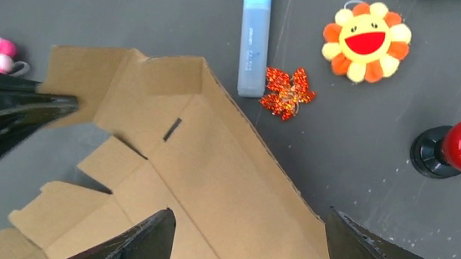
Operator: To centre the flower toy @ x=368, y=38 in a zoomed-in view, which direction should the image itself be dragged, left or right?
Robot: left
Operator: Where would the flower toy land, top or bottom, once the image is given a quarter-turn clockwise?
Robot: bottom
